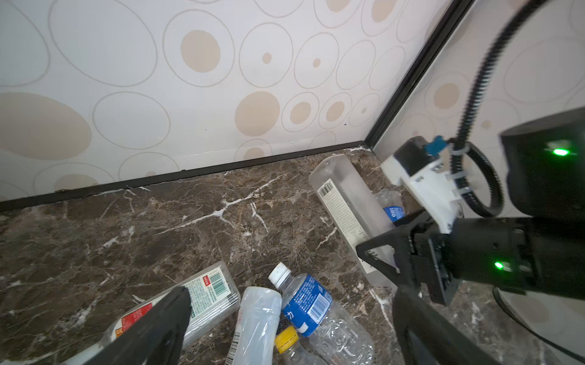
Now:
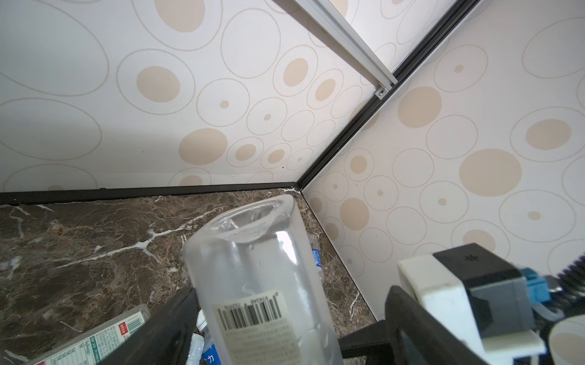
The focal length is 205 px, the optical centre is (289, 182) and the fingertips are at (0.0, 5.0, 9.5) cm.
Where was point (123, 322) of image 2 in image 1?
[206, 275]
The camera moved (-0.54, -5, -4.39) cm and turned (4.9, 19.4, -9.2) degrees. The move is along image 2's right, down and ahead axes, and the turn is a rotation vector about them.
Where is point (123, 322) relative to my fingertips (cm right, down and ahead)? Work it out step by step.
Same point in image 1: (206, 275)
Lens distortion: small
With the camera's turn undone = (206, 275) rotated by (-4.9, -19.4, 9.2) degrees = (79, 299)
Disparity in x = 79 - 123 = -44 px
Pixels from centre = 79 - 289 = -210 px
Depth = (focal length * move right - pixels from centre * move ahead) / disparity = (205 * (-0.54) - (-210) * (-4.39)) / (-44) = (-110.7 - 921.9) / (-44) = -1032.6 / (-44) = 23.5 cm
Right of the camera ~ -19.1 cm
Down from the camera ~ 15.2 cm
From the fingertips = (right, down, depth) - fingertips = (-19.1, 15.2, 23.5) - (0.0, 5.0, 9.5) = (-19.1, 10.2, 14.0) cm
Between the fingers? no
